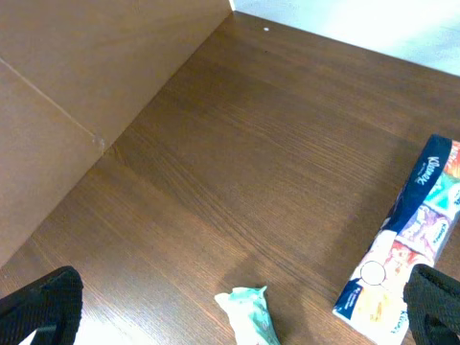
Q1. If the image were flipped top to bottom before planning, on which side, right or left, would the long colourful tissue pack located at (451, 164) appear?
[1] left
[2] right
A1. 2

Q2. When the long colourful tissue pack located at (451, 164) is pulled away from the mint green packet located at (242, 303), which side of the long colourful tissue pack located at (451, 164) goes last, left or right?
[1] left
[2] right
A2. 1

